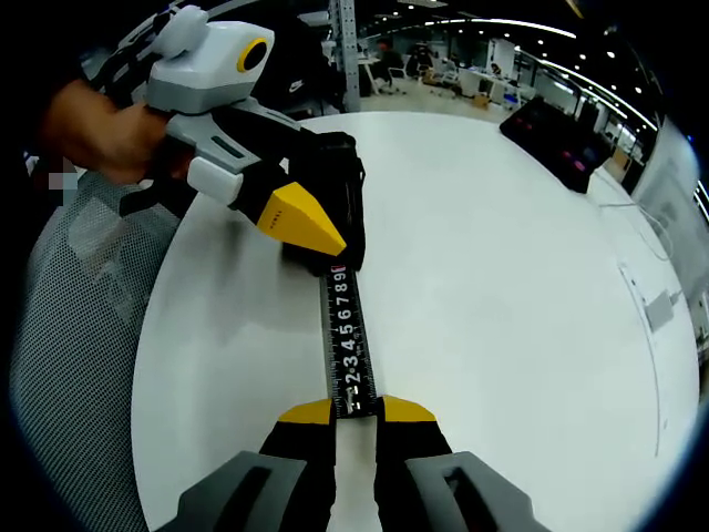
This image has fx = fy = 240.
1. I need to know: is the point at 222,403 nearer the camera than the point at 264,313 is? Yes or no?
yes
2. Let me know the depth of the point at 326,323.
0.152 m
3. What's nearer the camera in this picture, the point at 249,333 or the point at 483,220?
the point at 249,333
4. How far into the scene is the point at 245,330, counting from the camera?
0.159 m
5. How far do you reckon the point at 245,330 is from the point at 264,313?
0.020 m
6. camera to the point at 343,298 distance pls
0.154 m
